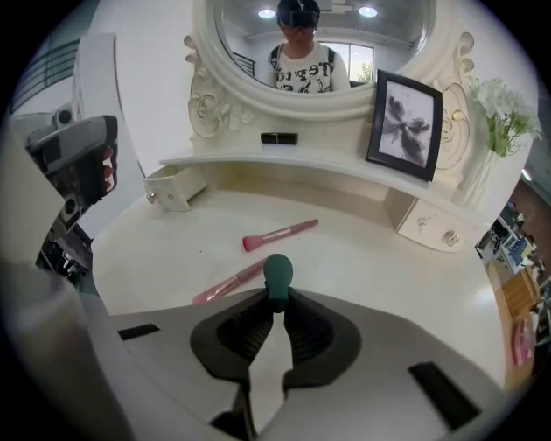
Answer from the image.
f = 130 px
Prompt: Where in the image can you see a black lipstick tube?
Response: x=278, y=136

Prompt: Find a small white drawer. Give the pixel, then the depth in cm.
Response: x=176, y=187, 22.1 centimeters

